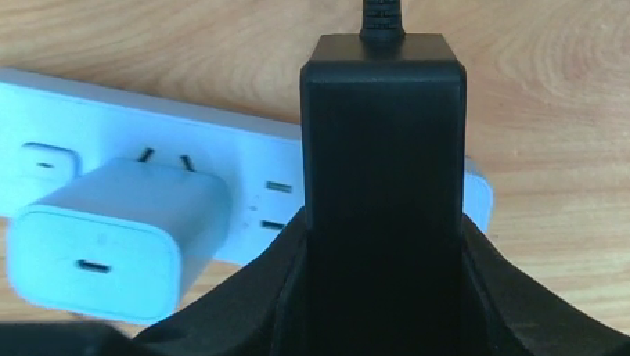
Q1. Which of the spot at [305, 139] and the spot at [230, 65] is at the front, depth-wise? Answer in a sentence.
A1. Between the spot at [305, 139] and the spot at [230, 65], the one closer to the camera is the spot at [305, 139].

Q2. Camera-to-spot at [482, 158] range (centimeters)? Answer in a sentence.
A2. The camera is separated from the spot at [482, 158] by 20.1 cm.

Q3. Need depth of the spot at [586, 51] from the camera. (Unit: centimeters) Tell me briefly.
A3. The spot at [586, 51] sits 18.6 cm from the camera.

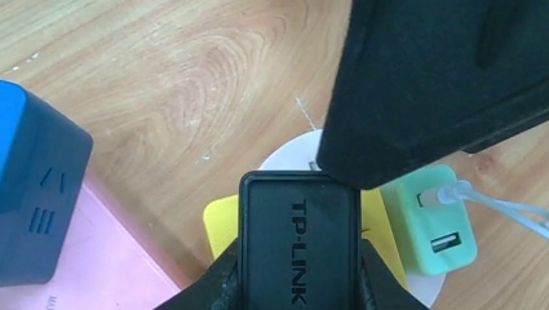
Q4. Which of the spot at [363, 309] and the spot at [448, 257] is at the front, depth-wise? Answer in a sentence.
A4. Between the spot at [363, 309] and the spot at [448, 257], the one closer to the camera is the spot at [363, 309].

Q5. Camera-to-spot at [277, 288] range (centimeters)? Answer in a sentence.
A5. The camera is separated from the spot at [277, 288] by 11.4 cm.

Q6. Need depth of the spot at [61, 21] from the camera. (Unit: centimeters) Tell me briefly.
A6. The spot at [61, 21] sits 26.5 cm from the camera.

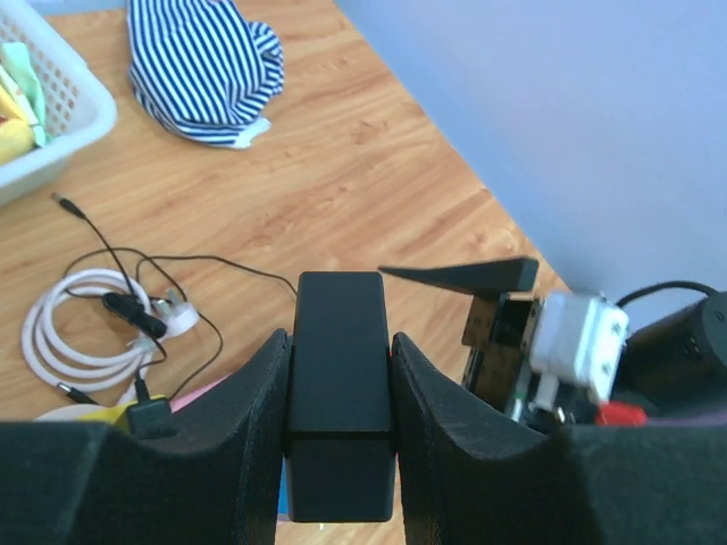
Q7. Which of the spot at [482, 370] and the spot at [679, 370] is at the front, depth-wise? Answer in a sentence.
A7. Between the spot at [482, 370] and the spot at [679, 370], the one closer to the camera is the spot at [679, 370].

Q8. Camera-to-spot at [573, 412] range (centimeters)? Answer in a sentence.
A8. The camera is separated from the spot at [573, 412] by 25.9 cm.

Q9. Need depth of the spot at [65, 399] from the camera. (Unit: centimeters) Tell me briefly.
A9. The spot at [65, 399] sits 38.2 cm from the camera.

